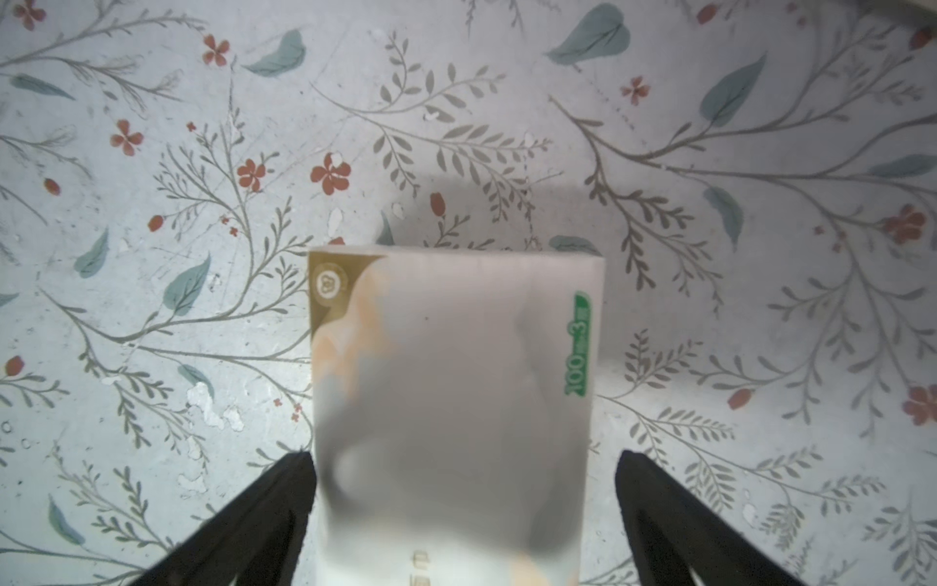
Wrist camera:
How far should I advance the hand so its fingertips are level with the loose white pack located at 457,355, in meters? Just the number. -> 0.011
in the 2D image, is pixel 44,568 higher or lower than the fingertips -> lower
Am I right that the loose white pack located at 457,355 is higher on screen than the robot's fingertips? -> yes
